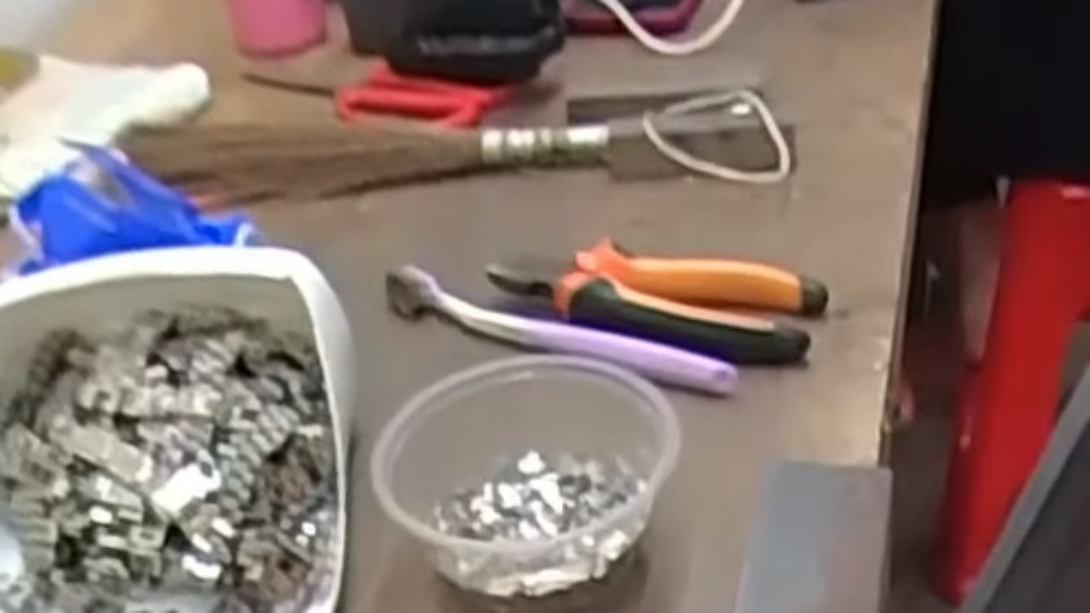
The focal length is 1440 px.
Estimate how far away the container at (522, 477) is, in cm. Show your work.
Opposite edges: (369, 463), (677, 463)
True span parallel to the image plane ~ 11.4 cm
Span in the image = 677 - 369 = 308 px
Distance from the camera = focal length * true span / span in the image = 1440 * 11.4 / 308 = 53.3 cm
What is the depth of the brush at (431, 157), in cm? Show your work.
Opposite edges: (135, 162), (786, 136)
True span parallel to the image plane ~ 35.0 cm
Span in the image = sqrt((786 - 135)**2 + (162 - 136)**2) = 652 px
Distance from the camera = focal length * true span / span in the image = 1440 * 35.0 / 652 = 77.3 cm
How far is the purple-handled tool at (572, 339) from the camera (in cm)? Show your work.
Opposite edges: (385, 286), (733, 392)
True span parallel to the image plane ~ 16.2 cm
Span in the image = sqrt((733 - 385)**2 + (392 - 286)**2) = 364 px
Distance from the camera = focal length * true span / span in the image = 1440 * 16.2 / 364 = 64.1 cm
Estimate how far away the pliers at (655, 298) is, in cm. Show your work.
Opposite edges: (486, 269), (820, 316)
True span parallel to the image plane ~ 15.0 cm
Span in the image = sqrt((820 - 486)**2 + (316 - 269)**2) = 337 px
Distance from the camera = focal length * true span / span in the image = 1440 * 15.0 / 337 = 64.1 cm
